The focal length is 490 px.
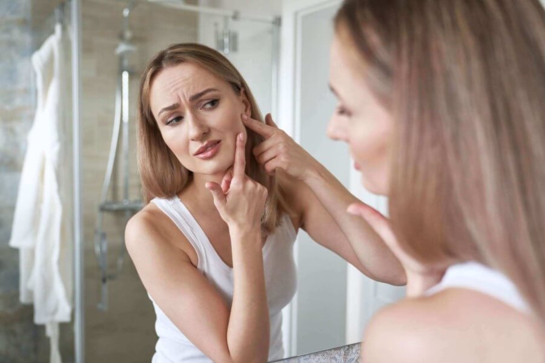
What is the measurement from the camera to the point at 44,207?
35.8 inches

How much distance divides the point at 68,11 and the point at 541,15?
745 millimetres

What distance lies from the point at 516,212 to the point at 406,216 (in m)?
0.08

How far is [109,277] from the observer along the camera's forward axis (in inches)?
31.9

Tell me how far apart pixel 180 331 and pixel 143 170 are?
266 millimetres

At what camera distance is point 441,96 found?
1.23 ft

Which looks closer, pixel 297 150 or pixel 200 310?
pixel 200 310

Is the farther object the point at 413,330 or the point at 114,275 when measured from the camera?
the point at 114,275

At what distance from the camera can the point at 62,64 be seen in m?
0.84

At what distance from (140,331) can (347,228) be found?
387mm

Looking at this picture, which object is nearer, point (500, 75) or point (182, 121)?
point (500, 75)

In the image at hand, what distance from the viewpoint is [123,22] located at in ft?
2.67

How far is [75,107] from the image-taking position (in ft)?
2.77

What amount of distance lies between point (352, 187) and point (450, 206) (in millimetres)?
531

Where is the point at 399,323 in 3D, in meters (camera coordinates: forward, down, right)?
(0.37, 0.11, 0.10)

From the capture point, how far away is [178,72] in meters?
0.75

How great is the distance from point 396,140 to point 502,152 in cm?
8

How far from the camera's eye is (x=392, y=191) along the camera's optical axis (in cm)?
40

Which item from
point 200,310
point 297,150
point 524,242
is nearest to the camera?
point 524,242

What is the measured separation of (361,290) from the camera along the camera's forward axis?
94cm

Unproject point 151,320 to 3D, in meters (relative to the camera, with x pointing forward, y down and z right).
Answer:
(0.80, 0.23, -0.20)

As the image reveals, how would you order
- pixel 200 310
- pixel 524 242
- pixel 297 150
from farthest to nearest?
pixel 297 150, pixel 200 310, pixel 524 242

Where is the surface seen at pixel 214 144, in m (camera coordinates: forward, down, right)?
(0.76, -0.06, -0.09)
